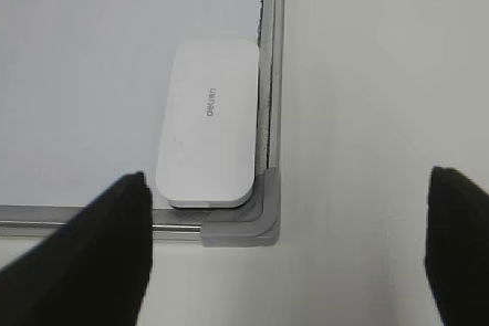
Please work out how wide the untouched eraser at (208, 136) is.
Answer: 60mm
